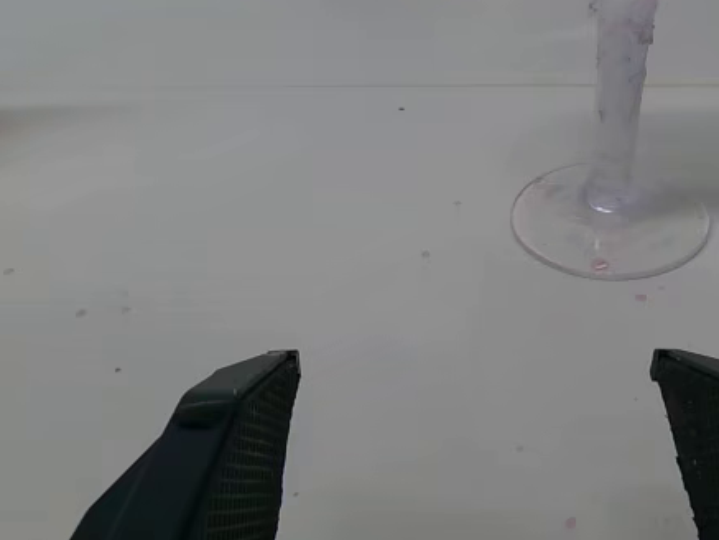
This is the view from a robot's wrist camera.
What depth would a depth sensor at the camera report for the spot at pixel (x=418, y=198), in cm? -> 25.6
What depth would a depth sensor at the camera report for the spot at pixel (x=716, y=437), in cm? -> 7.9
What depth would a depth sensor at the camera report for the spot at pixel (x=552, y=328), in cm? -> 19.7
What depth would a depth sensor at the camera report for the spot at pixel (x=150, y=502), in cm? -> 6.4
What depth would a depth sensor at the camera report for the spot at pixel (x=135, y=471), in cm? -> 6.8
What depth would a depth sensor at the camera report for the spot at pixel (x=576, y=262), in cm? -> 21.5
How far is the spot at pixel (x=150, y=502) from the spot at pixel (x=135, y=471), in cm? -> 0.6
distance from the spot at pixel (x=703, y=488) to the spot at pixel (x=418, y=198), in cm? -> 18.4
